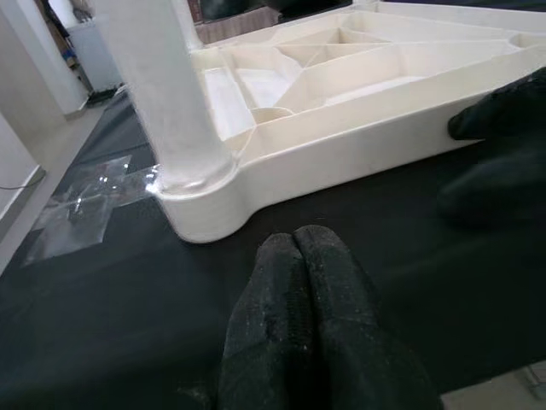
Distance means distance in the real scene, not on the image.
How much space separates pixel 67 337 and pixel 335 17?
541 mm

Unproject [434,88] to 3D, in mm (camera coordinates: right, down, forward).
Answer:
(101, -74, 223)

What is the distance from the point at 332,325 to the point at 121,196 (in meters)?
0.28

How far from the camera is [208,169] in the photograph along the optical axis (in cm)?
18.7

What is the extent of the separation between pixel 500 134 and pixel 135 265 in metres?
0.22

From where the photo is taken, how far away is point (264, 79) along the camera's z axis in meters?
0.41

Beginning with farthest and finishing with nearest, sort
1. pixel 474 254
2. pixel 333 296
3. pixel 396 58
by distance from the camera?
pixel 396 58 → pixel 474 254 → pixel 333 296

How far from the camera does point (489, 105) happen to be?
0.585ft

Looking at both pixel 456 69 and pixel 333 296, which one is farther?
pixel 456 69

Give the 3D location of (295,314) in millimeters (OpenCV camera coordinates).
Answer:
(3, 20, 62)

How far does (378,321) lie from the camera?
0.06m

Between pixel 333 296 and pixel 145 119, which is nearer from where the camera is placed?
pixel 333 296

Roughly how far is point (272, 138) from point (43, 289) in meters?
0.17

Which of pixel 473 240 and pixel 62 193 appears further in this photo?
pixel 62 193

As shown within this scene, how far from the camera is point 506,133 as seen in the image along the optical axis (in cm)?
17.8

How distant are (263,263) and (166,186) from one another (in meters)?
0.13

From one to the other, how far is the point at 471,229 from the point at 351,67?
20.9 cm

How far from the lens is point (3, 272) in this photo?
0.791 feet

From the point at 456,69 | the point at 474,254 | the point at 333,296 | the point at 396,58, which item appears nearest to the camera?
the point at 333,296

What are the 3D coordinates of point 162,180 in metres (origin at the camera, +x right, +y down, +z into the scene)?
(-0.063, -0.013, 0.192)

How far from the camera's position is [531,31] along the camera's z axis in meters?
0.28

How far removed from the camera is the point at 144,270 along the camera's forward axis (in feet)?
0.70

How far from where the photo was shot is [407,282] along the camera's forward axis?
0.511ft
